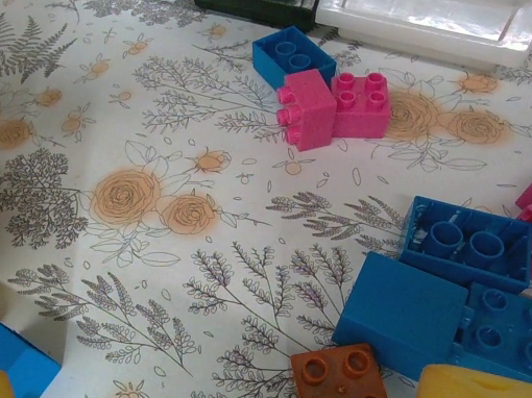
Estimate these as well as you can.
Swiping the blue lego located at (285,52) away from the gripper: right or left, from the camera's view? Right
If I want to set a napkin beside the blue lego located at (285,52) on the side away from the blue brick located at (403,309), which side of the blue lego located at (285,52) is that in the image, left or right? Left
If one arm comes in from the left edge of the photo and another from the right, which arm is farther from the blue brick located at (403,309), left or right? Left
